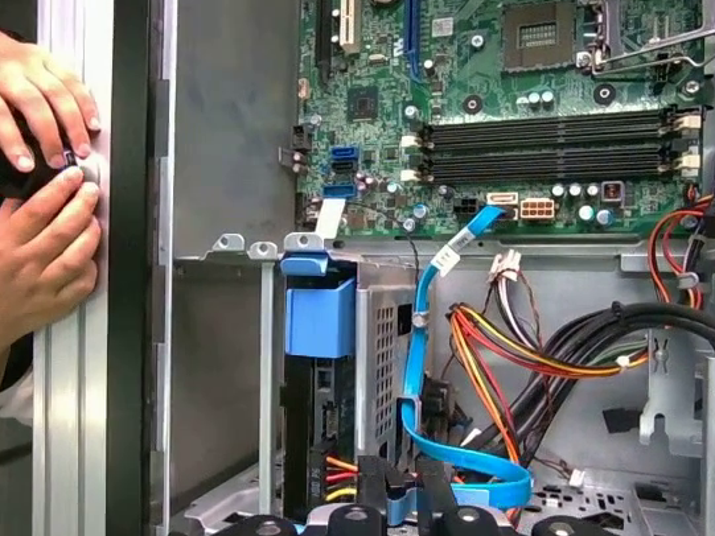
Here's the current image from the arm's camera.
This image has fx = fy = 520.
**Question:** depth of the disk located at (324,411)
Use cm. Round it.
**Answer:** Around 21 cm

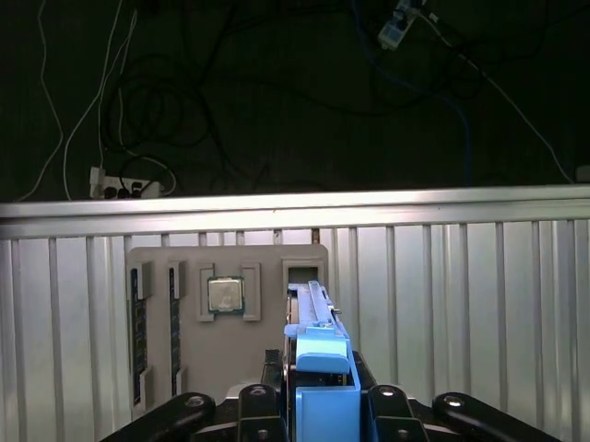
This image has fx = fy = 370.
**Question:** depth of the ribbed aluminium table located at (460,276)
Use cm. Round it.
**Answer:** Around 39 cm

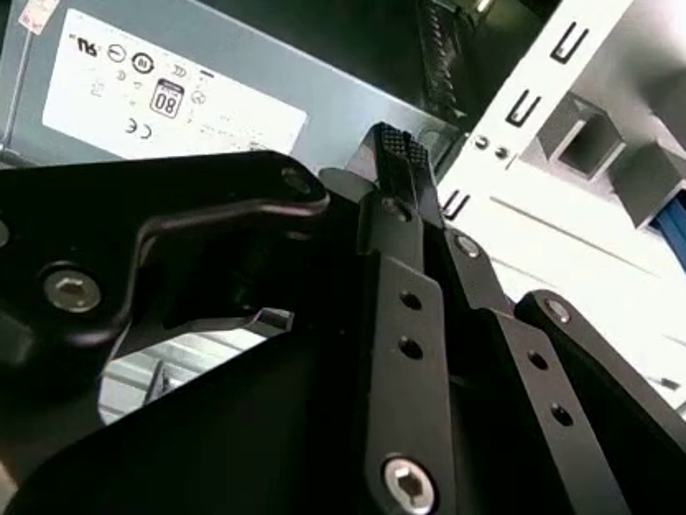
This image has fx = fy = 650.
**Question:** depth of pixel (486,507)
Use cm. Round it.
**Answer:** Around 8 cm

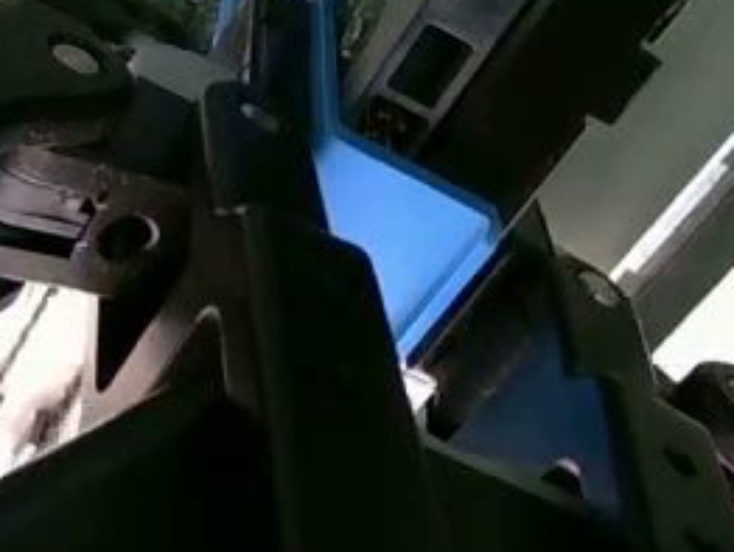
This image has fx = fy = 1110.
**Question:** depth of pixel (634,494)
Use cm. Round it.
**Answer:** Around 10 cm

